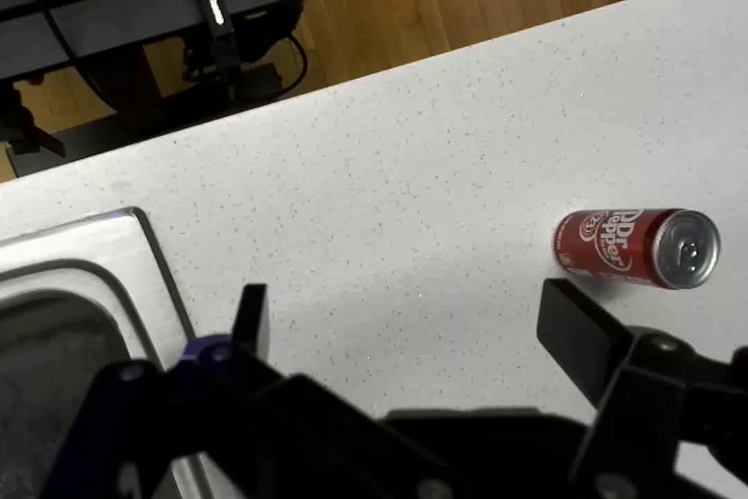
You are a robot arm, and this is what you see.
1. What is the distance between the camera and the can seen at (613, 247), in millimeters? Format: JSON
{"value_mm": 386}
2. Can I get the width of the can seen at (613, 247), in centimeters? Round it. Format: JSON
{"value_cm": 6}
